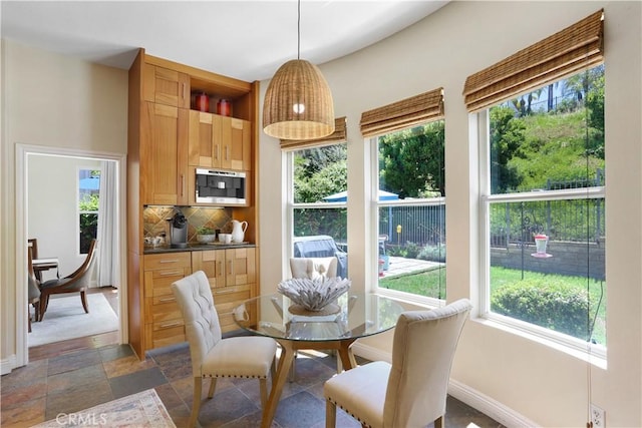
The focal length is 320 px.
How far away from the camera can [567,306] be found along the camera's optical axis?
6.08 feet

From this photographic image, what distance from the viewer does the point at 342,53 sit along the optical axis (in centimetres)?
306

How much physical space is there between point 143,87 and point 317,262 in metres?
2.38

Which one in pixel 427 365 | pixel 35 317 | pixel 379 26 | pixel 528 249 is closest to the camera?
pixel 427 365

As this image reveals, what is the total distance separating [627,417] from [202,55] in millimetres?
3976

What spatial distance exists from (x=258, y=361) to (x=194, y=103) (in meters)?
3.10

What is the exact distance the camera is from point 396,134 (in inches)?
112

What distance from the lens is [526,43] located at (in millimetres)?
1910

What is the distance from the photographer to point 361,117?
2.95 m

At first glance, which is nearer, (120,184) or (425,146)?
(425,146)

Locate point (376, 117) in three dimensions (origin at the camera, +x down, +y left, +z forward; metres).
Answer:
(-0.86, -0.49, 2.81)

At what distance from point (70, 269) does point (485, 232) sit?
663cm

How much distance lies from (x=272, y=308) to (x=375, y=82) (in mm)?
2139

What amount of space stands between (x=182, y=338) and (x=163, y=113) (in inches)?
90.0

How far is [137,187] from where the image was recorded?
306 centimetres

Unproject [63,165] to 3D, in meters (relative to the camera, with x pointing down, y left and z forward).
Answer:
(-0.85, 4.53, 5.56)

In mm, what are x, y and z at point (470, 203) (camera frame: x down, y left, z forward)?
(-71, -1063, 2240)

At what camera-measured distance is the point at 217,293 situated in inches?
136

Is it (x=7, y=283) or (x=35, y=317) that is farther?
(x=35, y=317)

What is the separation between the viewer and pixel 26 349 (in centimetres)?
287

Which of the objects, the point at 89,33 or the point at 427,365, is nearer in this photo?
the point at 427,365

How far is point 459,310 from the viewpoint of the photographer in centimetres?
140

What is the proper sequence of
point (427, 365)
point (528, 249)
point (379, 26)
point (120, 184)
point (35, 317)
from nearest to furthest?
point (427, 365) < point (528, 249) < point (379, 26) < point (120, 184) < point (35, 317)
